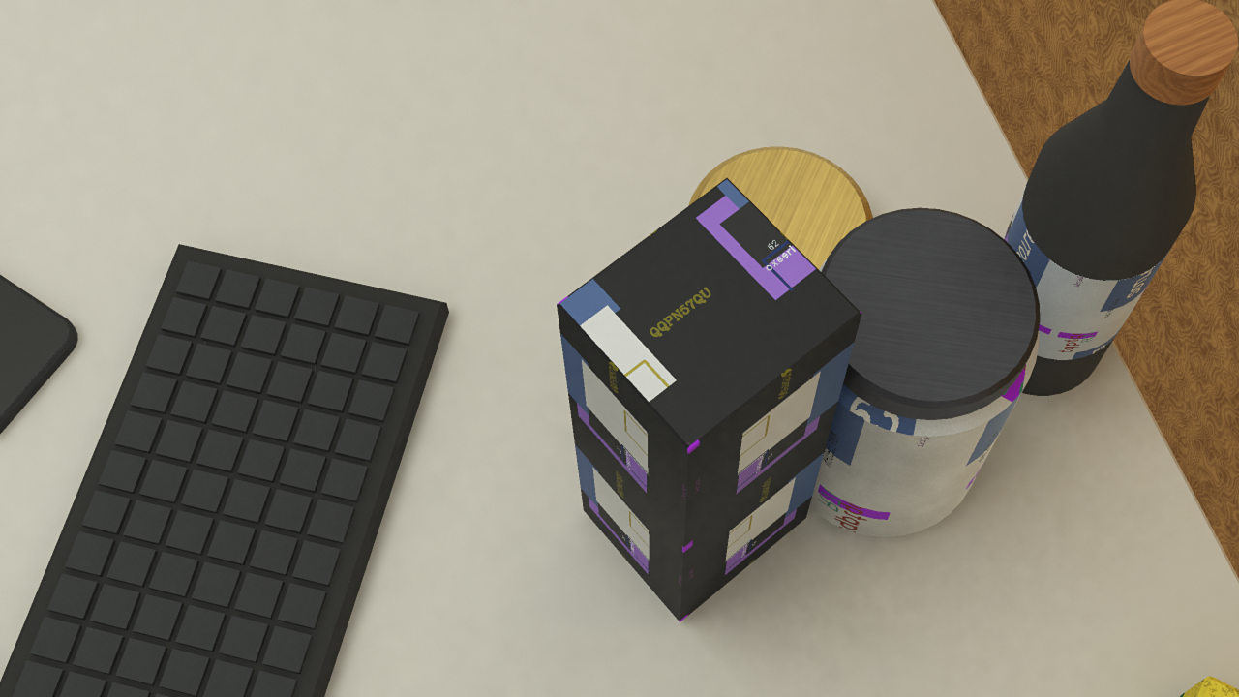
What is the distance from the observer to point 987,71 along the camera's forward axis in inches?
41.77

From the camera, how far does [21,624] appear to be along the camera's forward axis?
68.2cm

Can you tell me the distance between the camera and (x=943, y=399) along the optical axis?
0.558 meters

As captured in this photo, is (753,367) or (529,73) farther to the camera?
(529,73)

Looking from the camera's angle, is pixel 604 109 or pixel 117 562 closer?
pixel 117 562

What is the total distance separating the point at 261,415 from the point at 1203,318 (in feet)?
1.683

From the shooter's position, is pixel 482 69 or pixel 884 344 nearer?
pixel 884 344

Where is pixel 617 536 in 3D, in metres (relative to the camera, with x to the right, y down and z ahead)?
(-0.001, 0.079, 0.671)

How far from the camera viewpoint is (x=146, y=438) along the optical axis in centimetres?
69.8

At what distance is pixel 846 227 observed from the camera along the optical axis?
712mm

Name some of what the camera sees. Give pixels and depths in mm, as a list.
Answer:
- jar [923, 367]: 564 mm
- bottle [1117, 191]: 570 mm

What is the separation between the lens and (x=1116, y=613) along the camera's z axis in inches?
26.54

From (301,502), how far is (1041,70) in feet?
1.798

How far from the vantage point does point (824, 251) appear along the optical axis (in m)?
0.708

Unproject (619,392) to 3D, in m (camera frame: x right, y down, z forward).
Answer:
(0.000, 0.014, 0.512)

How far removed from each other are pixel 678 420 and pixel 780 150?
27.0 cm

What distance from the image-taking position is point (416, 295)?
2.435 feet

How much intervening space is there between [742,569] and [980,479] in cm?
11.3
